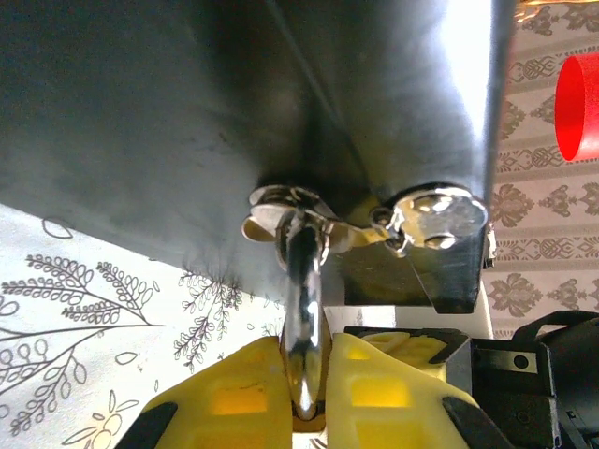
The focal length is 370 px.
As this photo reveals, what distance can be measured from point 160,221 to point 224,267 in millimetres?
36

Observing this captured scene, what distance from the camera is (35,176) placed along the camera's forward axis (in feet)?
0.202

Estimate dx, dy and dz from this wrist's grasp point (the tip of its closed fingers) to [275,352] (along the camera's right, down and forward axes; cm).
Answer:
(-0.8, -0.5, -1.0)

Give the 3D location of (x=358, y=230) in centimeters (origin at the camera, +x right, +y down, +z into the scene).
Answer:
(1.1, 0.1, 7.5)

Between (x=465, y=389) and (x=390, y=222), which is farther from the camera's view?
(x=465, y=389)

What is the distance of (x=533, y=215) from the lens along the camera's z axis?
1.836 ft

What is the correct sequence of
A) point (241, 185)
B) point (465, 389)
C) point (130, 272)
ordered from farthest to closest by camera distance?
1. point (465, 389)
2. point (130, 272)
3. point (241, 185)

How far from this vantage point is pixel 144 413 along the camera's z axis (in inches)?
2.39

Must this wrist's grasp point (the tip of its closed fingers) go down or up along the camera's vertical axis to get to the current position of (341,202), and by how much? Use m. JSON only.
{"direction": "up", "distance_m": 0.038}

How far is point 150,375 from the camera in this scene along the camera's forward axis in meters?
0.100

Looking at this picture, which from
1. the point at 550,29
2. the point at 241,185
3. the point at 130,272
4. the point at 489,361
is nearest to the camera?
the point at 241,185

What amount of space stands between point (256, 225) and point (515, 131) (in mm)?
624

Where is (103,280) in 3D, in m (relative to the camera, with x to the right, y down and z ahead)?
(-0.049, 0.014, 0.089)

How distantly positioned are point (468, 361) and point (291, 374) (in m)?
0.112

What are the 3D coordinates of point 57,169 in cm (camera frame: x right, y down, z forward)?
(-4.1, -0.9, 6.0)

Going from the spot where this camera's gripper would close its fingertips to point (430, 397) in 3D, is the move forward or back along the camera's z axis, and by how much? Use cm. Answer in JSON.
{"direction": "back", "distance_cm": 3.1}

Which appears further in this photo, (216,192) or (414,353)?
(414,353)

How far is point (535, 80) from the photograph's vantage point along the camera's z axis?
564mm

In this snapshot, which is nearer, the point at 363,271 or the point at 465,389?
the point at 363,271

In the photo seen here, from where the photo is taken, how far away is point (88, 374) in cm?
8.4

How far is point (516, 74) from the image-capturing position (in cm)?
57.5

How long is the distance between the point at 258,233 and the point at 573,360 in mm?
221

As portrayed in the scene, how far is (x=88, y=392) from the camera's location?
8.3 cm

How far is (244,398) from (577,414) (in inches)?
8.69

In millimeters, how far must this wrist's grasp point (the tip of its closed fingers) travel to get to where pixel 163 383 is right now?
45

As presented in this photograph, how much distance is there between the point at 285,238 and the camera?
6.9cm

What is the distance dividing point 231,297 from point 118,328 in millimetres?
51
